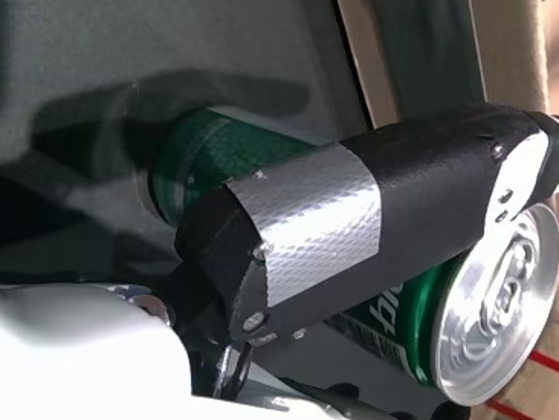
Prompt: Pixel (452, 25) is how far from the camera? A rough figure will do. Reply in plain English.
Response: I'd estimate 8 inches.

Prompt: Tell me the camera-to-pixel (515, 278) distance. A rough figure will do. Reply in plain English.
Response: 5 inches.

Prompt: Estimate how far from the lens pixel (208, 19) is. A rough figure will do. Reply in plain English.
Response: Roughly 8 inches.

